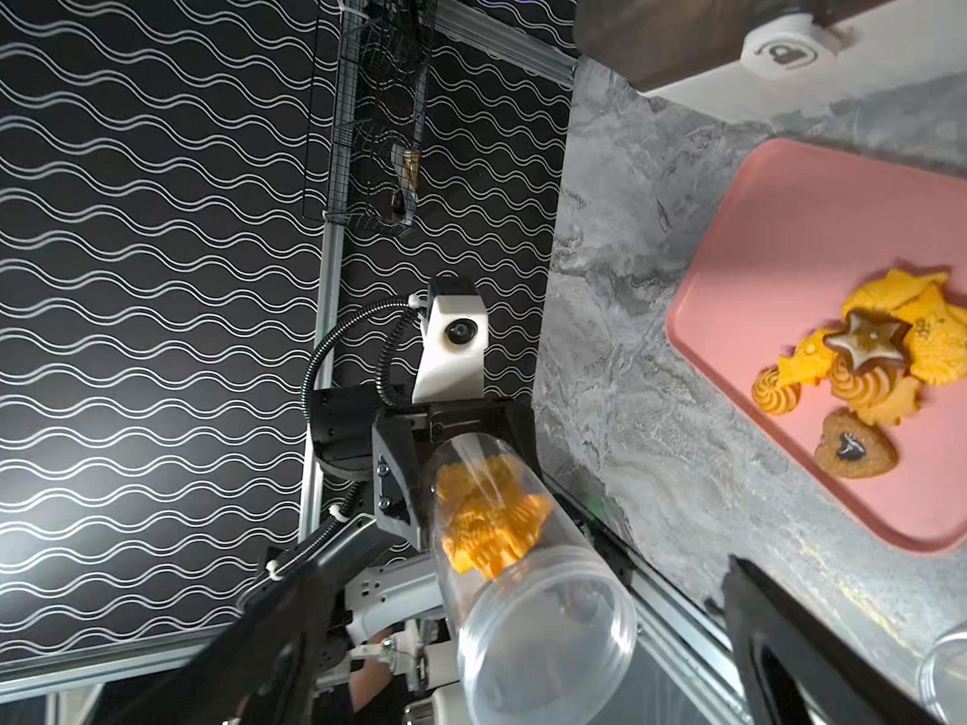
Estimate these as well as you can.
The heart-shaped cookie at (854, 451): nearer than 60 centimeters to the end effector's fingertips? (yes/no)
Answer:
yes
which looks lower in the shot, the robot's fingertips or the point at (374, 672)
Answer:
the point at (374, 672)
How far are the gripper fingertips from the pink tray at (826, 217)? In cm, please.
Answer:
39.9 centimeters
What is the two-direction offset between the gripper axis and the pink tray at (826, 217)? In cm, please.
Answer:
right 25.6 centimeters and up 3.0 centimeters
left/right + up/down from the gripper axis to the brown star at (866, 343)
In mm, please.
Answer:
right 238 millimeters and down 34 millimeters
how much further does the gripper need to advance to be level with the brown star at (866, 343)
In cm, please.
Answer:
20.0 centimeters
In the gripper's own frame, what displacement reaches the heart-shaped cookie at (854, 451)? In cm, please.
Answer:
right 25.0 centimeters, down 11.4 centimeters and forward 18.8 centimeters
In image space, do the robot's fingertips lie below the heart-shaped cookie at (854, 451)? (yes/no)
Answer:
yes
